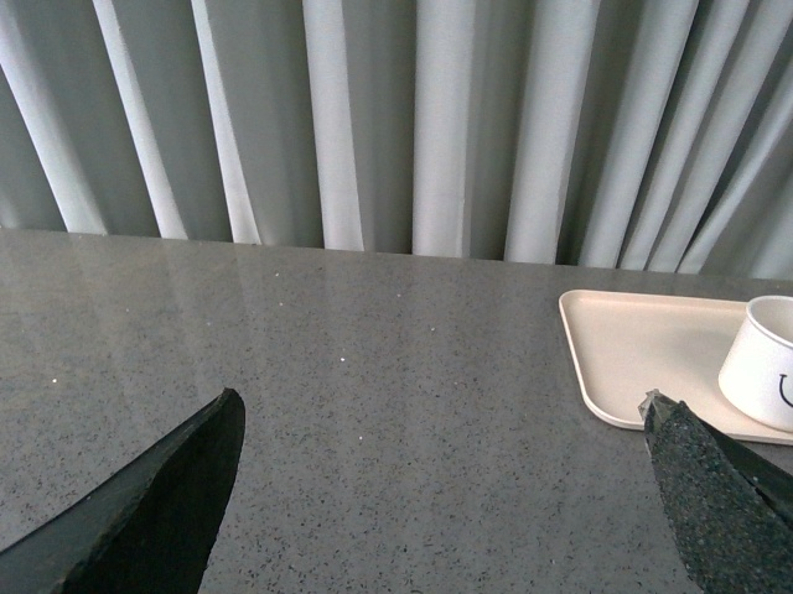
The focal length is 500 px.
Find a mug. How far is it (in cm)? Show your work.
Position in the image: (756, 383)
Endpoints: (755, 298), (755, 420)
Span in the image = 420 - 298 = 122 px
True span: about 10.4 cm
Depth = focal length * true span / span in the image = 500 * 10.4 / 122 = 42.6 cm
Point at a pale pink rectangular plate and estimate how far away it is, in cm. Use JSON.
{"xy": [635, 343], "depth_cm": 52.9}
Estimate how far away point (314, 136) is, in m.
0.677
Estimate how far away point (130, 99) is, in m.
0.617
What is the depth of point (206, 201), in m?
0.738
